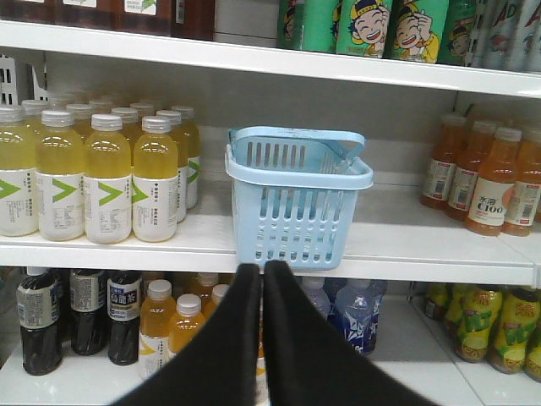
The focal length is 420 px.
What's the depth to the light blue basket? About 513 millimetres from the camera.
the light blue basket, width roughly 161 millimetres
